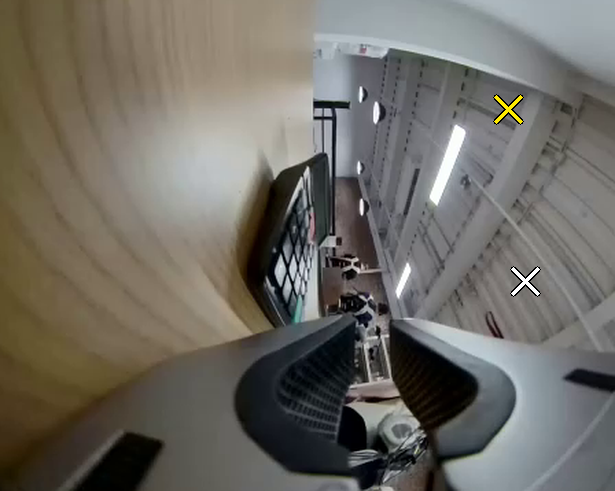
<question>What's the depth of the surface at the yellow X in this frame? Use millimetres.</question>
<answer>1296 millimeters.</answer>
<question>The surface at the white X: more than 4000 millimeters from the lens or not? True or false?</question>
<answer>False.</answer>
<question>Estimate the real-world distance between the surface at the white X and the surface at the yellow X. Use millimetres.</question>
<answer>2101 millimeters.</answer>
